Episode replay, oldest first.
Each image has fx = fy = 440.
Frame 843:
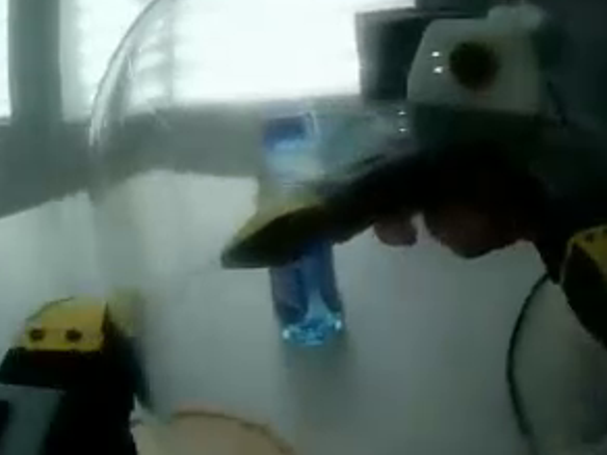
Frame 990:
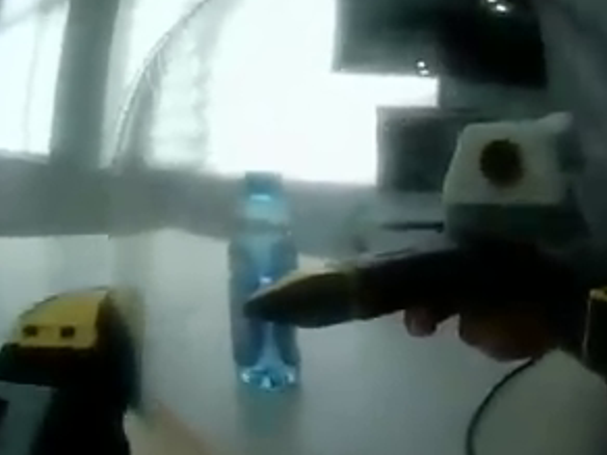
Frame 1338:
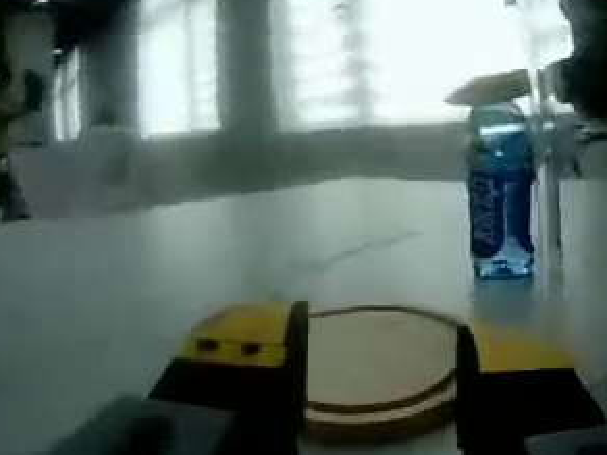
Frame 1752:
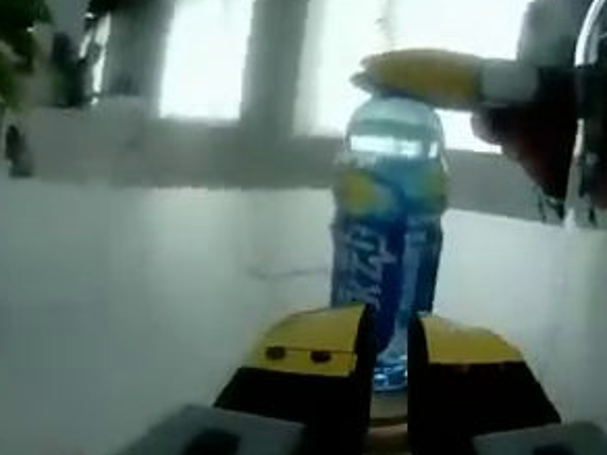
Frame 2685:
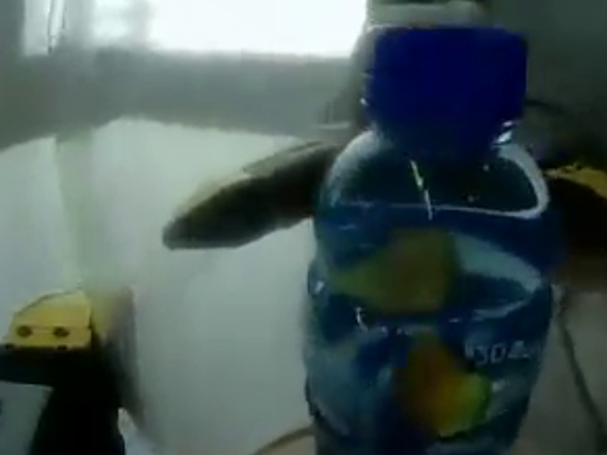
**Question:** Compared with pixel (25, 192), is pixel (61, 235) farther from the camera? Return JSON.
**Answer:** {"value": false}

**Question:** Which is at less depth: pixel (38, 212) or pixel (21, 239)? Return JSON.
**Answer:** {"value": "pixel (21, 239)"}

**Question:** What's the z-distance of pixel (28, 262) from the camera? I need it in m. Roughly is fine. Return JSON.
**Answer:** {"value_m": 0.4}

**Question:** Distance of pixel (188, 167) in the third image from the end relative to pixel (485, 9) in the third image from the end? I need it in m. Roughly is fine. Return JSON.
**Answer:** {"value_m": 2.7}

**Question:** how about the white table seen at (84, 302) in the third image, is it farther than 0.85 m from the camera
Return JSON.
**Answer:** {"value": false}

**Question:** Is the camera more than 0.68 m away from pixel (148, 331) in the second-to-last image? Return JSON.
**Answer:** {"value": false}

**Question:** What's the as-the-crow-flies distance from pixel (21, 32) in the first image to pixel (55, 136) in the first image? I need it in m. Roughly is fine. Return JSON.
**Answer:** {"value_m": 0.7}

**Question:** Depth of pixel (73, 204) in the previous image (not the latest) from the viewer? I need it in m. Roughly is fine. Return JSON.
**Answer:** {"value_m": 0.8}

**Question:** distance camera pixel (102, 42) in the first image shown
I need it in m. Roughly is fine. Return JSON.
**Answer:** {"value_m": 1.7}

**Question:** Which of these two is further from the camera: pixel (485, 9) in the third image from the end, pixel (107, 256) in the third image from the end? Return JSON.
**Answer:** {"value": "pixel (485, 9) in the third image from the end"}

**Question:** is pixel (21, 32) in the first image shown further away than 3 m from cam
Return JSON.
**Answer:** {"value": false}

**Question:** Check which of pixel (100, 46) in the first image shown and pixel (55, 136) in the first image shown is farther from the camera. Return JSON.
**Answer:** {"value": "pixel (55, 136) in the first image shown"}

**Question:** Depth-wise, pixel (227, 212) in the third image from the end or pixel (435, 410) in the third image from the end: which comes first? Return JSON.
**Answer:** {"value": "pixel (435, 410) in the third image from the end"}

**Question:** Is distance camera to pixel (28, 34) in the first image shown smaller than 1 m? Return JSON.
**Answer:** {"value": false}

